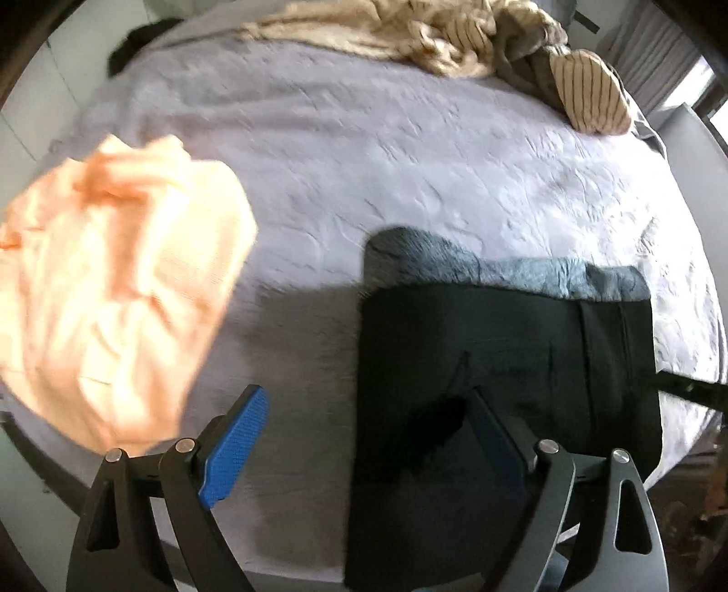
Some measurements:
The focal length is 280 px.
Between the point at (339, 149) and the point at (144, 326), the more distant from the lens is the point at (339, 149).
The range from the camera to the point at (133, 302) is 16 centimetres.
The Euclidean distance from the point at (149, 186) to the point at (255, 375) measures 19 centimetres.
